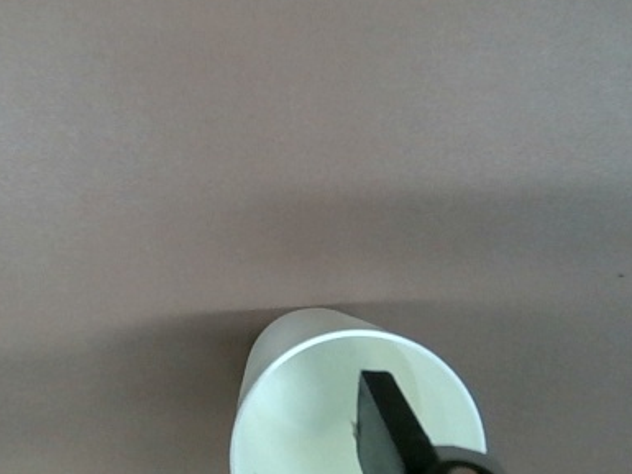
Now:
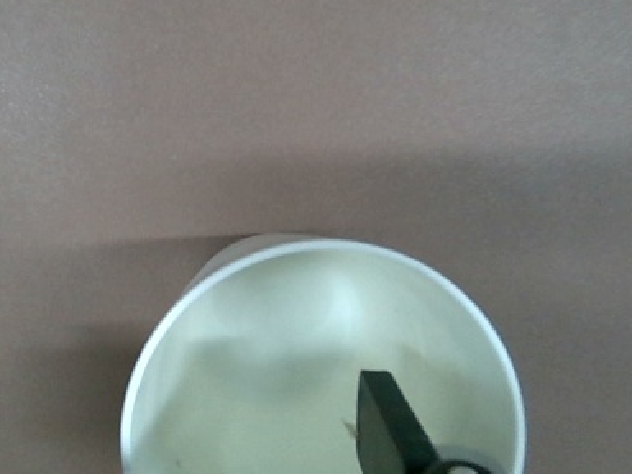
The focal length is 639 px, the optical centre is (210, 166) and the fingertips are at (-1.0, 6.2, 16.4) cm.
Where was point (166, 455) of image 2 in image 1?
[248, 473]
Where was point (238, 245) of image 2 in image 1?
[280, 322]
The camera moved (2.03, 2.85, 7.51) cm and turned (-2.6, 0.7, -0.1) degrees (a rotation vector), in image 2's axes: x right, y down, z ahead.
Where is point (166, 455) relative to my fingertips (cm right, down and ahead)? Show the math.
In image 1: (248, 473)
Lens distortion: small
With the camera's turn undone = (248, 473) rotated by (2.6, -0.7, 0.1) degrees = (239, 438)
Parallax in x = 239 − 166 = 73 px
Pixels from centre = 239 − 210 = 29 px
Depth = (focal length × move right − pixels from centre × move ahead) ÷ parallax = (639 × 2.03 − 29 × 7.51) ÷ 73 = (1297.17 − 217.79) ÷ 73 = 1079.38 ÷ 73 = 14.8 cm
Right of the camera = (x − centre x) × depth ÷ focal length = (166 − 210) × 14.8 ÷ 639 = -1.0 cm
Down from the camera = (y − centre y) × depth ÷ focal length = (455 − 166) × 14.8 ÷ 639 = 6.7 cm
From the fingertips = (right, down, depth) − fingertips = (-1.0, 6.7, 14.8) − (-1.0, 6.2, 16.4) = (0.0, 0.5, -1.6) cm
Would closing now pinch that exact spot? yes
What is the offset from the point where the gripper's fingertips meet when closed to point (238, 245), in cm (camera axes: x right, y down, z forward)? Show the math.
In image 1: (280, 322)
Lens distortion: small
With the camera's turn undone = (280, 322) rotated by (2.6, -0.7, 0.1) degrees = (271, 292)
Parallax in y = 292 − 245 = 47 px
Pixels from centre = 292 − 166 = 126 px
Depth = (focal length × move down − pixels from centre × move ahead) ÷ parallax = (639 × 2.85 − 126 × 7.51) ÷ 47 = (1821.15 − 946.26) ÷ 47 = 874.89 ÷ 47 = 18.6 cm
Right of the camera = (x − centre x) × depth ÷ focal length = (238 − 210) × 18.6 ÷ 639 = 0.8 cm
Down from the camera = (y − centre y) × depth ÷ focal length = (245 − 166) × 18.6 ÷ 639 = 2.3 cm
From the fingertips = (right, down, depth) − fingertips = (0.8, 2.3, 18.6) − (-1.0, 6.2, 16.4) = (1.8, -3.9, 2.2) cm
Would closing now pinch that exact spot? no
